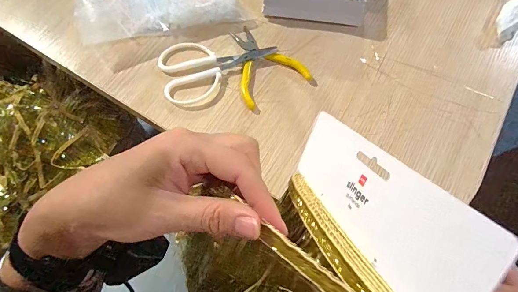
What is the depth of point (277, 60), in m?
0.382
